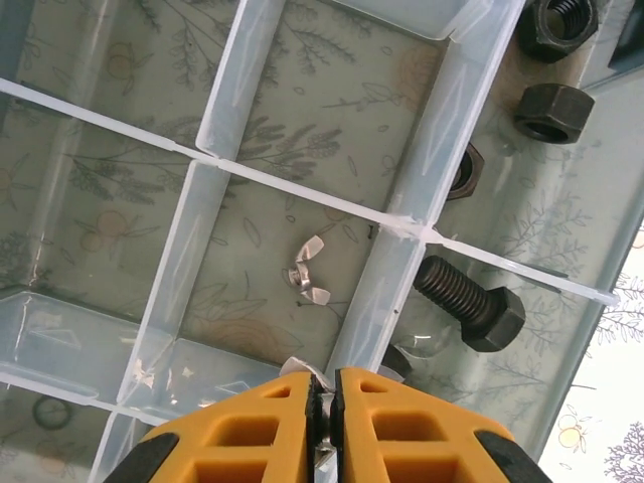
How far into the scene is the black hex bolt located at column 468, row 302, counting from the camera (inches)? 5.8
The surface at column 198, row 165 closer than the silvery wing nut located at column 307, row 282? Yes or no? yes
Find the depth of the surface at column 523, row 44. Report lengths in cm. 15.1
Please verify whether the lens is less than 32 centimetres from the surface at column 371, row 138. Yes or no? yes
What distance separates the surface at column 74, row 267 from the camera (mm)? 158
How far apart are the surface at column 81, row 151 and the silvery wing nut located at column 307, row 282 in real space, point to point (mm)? 103
